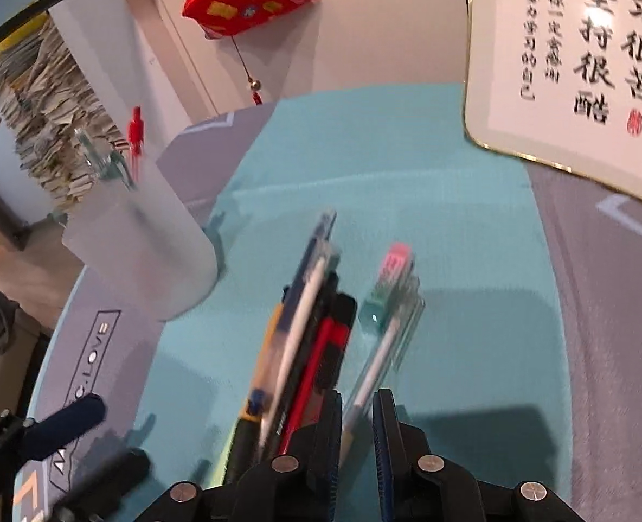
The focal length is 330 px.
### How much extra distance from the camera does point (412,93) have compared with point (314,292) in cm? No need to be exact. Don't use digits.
fourteen centimetres

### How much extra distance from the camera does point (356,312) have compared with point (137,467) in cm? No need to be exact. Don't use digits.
seven centimetres

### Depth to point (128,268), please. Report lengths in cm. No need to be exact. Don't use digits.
eighteen centimetres

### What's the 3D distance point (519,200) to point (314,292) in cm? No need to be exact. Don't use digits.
fifteen centimetres

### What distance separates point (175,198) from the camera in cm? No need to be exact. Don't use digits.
twenty centimetres

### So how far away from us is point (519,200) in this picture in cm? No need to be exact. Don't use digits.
twenty centimetres

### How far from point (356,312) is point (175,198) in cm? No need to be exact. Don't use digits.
fourteen centimetres

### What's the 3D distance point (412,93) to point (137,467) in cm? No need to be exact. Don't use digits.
thirty-nine centimetres

